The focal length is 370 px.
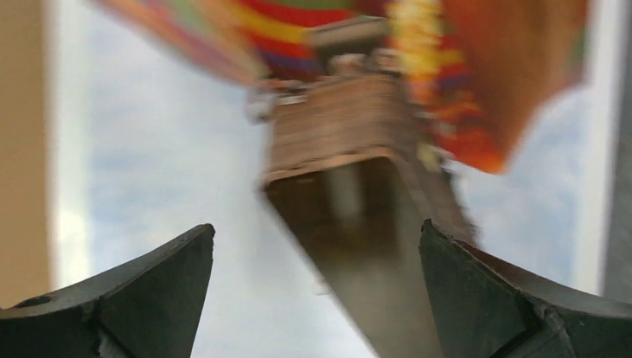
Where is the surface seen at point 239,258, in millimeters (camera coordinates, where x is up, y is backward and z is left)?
(-43, -201, 42)

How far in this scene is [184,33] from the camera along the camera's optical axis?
192mm

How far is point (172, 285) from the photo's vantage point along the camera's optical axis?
10.6 centimetres

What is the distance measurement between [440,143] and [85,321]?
7.10 inches

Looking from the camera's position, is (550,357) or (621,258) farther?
(621,258)

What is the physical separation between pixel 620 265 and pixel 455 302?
0.177 m

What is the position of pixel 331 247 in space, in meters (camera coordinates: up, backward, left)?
(-0.037, -0.203, -0.009)

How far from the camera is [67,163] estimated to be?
0.191 m

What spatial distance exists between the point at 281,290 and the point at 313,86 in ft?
0.365

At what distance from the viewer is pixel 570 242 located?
21.1 cm

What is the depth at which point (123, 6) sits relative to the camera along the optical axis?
18.9 cm

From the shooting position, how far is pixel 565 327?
6.0 centimetres

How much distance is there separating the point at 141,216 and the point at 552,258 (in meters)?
0.229

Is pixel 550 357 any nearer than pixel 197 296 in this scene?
Yes

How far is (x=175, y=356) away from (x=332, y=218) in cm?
11.1

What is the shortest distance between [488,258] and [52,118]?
0.207 meters

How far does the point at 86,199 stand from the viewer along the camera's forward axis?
0.631 feet

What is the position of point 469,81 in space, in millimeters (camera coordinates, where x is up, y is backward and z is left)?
(53, -202, -83)

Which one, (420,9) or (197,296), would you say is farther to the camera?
(420,9)

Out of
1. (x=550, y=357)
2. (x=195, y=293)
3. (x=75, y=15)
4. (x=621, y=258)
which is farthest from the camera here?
(x=621, y=258)

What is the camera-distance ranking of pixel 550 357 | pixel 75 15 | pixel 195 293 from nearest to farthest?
pixel 550 357
pixel 195 293
pixel 75 15

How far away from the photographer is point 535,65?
20.4 cm

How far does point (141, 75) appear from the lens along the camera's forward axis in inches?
7.55
